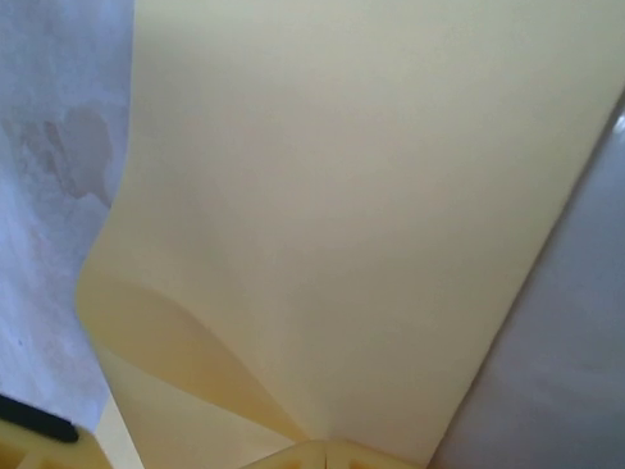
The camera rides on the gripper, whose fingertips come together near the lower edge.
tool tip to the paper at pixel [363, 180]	5.3cm
